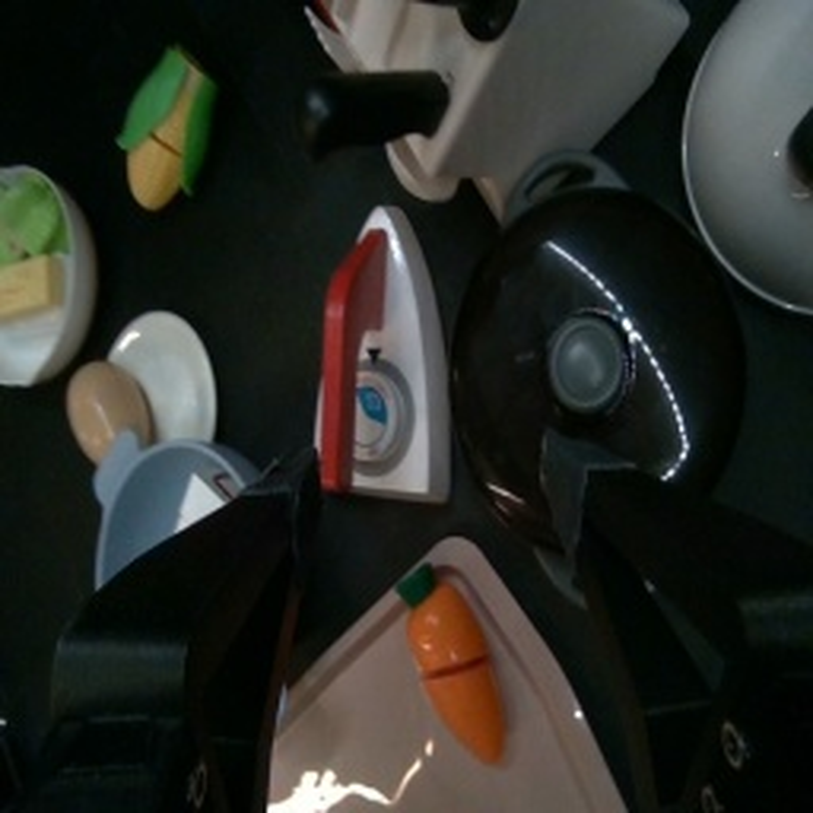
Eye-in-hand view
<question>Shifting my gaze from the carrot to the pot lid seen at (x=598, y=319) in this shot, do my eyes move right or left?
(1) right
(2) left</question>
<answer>1</answer>
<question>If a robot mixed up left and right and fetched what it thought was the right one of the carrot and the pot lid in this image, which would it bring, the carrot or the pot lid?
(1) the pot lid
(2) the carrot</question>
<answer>2</answer>
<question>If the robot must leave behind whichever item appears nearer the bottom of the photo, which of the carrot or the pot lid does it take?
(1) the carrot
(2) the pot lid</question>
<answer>2</answer>
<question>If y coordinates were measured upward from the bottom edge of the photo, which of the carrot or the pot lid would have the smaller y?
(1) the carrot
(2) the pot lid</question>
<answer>1</answer>
